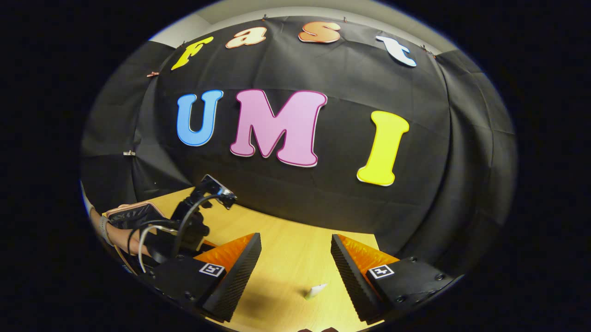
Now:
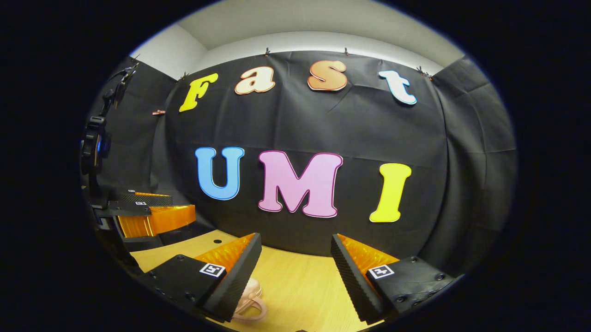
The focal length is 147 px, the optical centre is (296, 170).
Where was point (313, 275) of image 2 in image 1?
[283, 241]
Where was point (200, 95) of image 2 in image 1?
[193, 54]
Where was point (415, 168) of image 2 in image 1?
[413, 125]
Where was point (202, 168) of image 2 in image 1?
[181, 115]
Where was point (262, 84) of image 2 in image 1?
[253, 39]
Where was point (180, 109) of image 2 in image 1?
[172, 68]
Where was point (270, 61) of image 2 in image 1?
[265, 23]
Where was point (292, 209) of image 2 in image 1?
[265, 153]
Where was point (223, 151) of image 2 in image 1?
[203, 95]
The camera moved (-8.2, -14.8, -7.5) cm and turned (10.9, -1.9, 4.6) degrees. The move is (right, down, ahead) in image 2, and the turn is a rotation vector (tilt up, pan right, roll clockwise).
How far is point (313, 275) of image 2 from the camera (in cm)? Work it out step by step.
Same point in image 1: (283, 241)
Lens distortion: too large to triangulate
Estimated depth ~ 50.0 cm
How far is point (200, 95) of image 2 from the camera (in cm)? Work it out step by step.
Same point in image 1: (193, 54)
Lens distortion: too large to triangulate
Estimated depth ~ 69.1 cm
